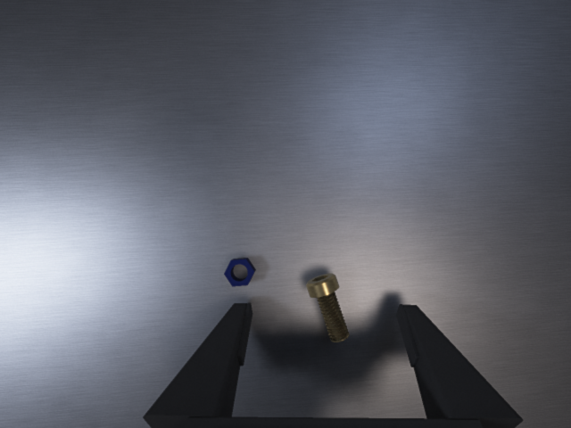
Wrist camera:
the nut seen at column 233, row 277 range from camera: 14.3 centimeters
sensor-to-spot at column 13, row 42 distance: 15.4 centimeters
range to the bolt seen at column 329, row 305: 13.5 centimeters
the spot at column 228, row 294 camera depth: 14.8 centimeters
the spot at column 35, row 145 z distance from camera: 15.2 centimeters
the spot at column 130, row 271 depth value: 14.9 centimeters
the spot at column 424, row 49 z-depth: 15.1 centimeters
